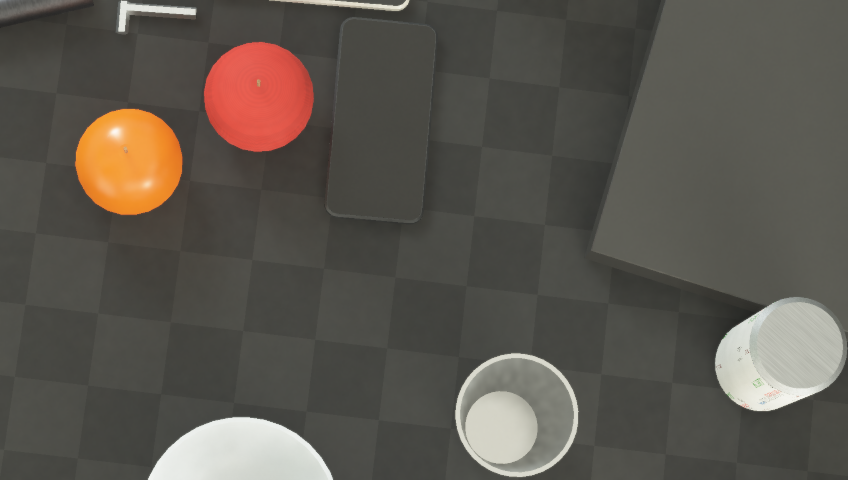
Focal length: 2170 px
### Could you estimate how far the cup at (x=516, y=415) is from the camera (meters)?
1.54 m

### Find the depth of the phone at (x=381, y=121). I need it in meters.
1.56 m

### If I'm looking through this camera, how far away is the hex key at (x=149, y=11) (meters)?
1.57 m

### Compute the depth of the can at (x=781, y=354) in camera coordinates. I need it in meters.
1.44 m

